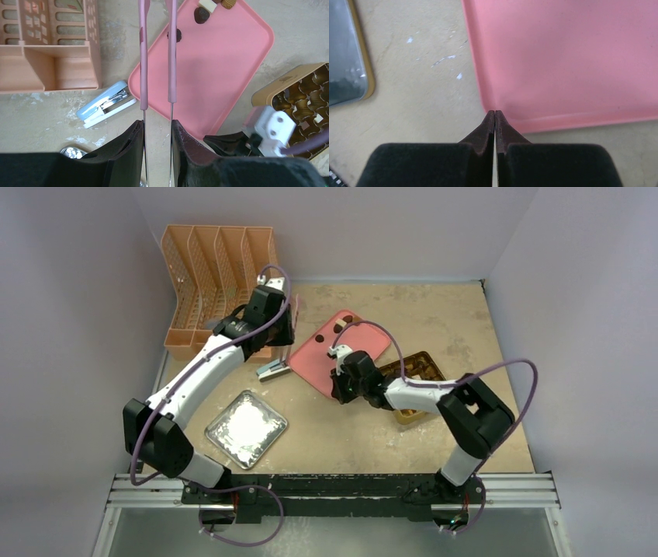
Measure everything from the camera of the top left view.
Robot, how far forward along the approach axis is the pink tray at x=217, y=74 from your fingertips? around 20.3 cm
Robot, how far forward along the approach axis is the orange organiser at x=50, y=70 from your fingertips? around 14.3 cm
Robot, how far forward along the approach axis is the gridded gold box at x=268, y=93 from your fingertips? around 16.0 cm
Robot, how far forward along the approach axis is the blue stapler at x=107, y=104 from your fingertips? around 11.0 cm
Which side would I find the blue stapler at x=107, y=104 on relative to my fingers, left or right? left
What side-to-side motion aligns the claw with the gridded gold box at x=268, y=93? right: 22.7 cm
